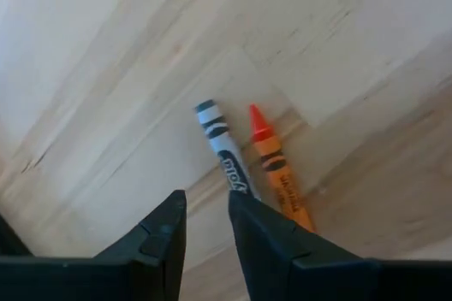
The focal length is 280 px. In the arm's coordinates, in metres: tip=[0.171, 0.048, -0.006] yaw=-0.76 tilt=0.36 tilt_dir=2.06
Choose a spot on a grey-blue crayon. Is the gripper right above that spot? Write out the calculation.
Grey-blue crayon: pixel (235, 181)
Spot straight below the gripper: (219, 195)
Gap right in the image ~ 0.008 m
Gap up in the image ~ 0.009 m
Image right, in the arm's axes = (cos(yaw), sin(yaw)) = (cos(-0.76), sin(-0.76)) = (0.725, -0.689)
Image up, in the arm's axes = (-sin(yaw), cos(yaw)) = (0.689, 0.725)
Move = gap right * image right + gap up * image up = 0.008 * (0.725, -0.689) + 0.009 * (0.689, 0.725) = (0.012, 0.001) m
Target = tip + move = (0.171, 0.048) + (0.012, 0.001) = (0.183, 0.049) m
Length of the move = sqrt(0.012**2 + 0.001**2) = 0.012 m
Lined up (within 0.02 m)? 0.012 < 0.02, so yes
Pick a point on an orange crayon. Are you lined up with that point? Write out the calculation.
Orange crayon: pixel (276, 171)
Spot straight below the gripper: (219, 195)
Gap right in the image ~ 0.023 m
Gap up in the image ~ 0.014 m
Image right, in the arm's axes = (cos(yaw), sin(yaw)) = (cos(-0.76), sin(-0.76)) = (0.725, -0.689)
Image up, in the arm's axes = (-sin(yaw), cos(yaw)) = (0.689, 0.725)
Move = gap right * image right + gap up * image up = 0.023 * (0.725, -0.689) + 0.014 * (0.689, 0.725) = (0.026, -0.006) m
Target = tip + move = (0.171, 0.048) + (0.026, -0.006) = (0.197, 0.042) m
Length of the move = sqrt(0.026**2 + (-0.006)**2) = 0.027 m
Lined up (within 0.02 m)? 0.027 >= 0.02, so no
